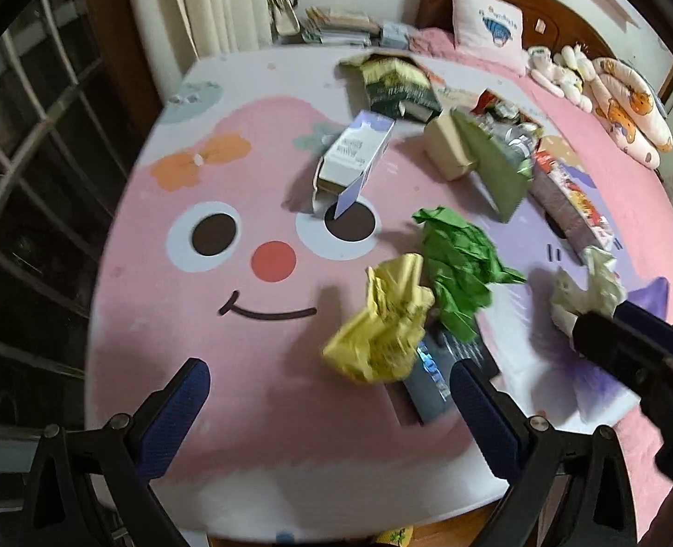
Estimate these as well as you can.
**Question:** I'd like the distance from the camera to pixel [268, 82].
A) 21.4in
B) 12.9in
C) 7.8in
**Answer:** B

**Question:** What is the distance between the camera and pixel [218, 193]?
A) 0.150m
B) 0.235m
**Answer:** B

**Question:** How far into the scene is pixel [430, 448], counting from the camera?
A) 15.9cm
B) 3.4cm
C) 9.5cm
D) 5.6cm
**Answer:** A

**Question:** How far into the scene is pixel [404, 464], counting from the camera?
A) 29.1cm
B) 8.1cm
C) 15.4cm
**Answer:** C

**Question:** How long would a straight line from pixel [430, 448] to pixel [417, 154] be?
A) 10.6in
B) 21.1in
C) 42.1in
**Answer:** A

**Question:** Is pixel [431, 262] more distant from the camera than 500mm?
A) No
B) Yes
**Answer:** A

